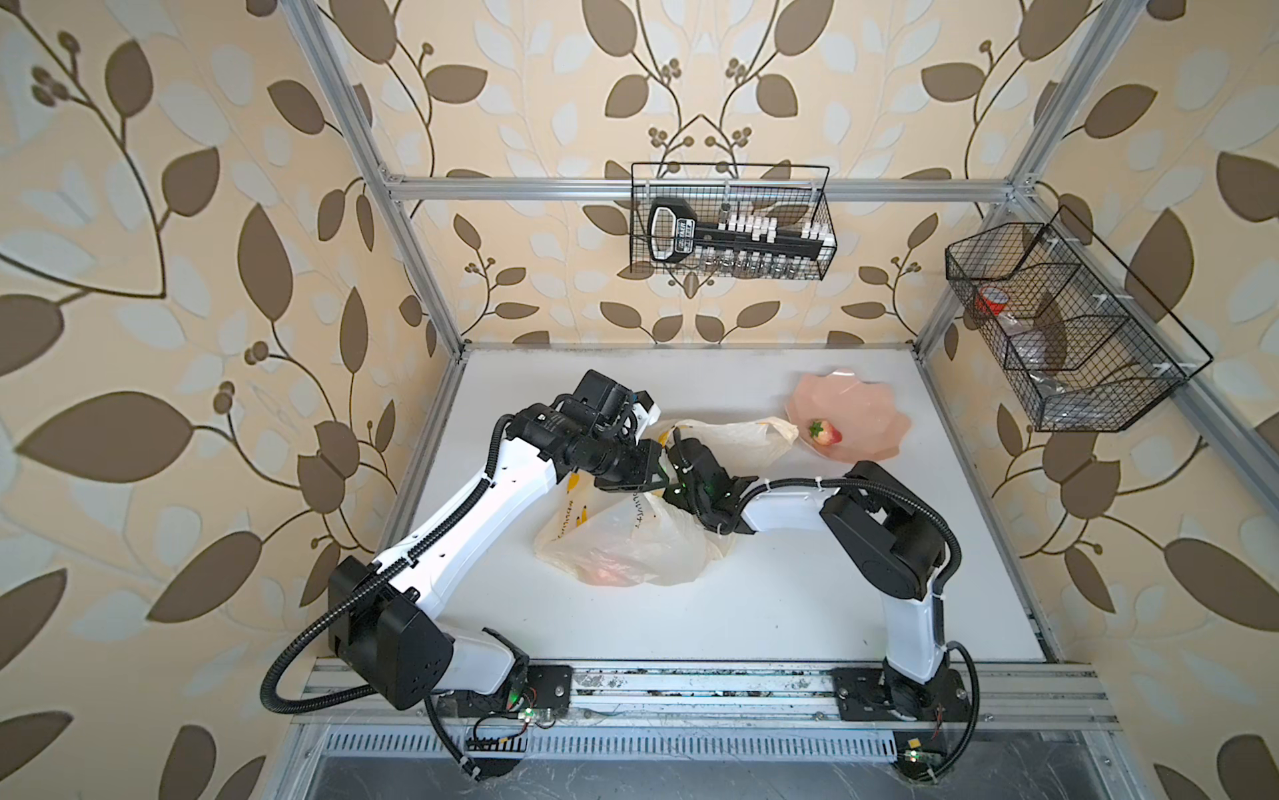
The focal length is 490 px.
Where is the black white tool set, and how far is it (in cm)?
(717, 243), 85.4 cm
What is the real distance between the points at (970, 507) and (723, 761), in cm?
65.8
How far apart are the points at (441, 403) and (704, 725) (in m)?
0.88
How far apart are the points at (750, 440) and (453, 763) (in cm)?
65.0
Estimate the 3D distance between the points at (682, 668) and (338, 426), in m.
0.70
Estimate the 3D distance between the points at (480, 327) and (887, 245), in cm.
96.4
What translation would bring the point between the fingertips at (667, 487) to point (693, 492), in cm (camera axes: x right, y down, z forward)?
4.0, 0.8, 0.1
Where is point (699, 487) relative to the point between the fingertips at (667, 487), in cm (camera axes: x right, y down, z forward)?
4.8, 0.0, 0.0
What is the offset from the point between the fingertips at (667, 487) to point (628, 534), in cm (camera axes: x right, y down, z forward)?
-6.0, 7.2, 0.1
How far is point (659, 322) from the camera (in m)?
1.21
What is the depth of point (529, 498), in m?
0.51
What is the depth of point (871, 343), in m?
1.25
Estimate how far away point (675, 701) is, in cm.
75.2
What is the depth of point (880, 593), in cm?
54.2
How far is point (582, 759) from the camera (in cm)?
70.6
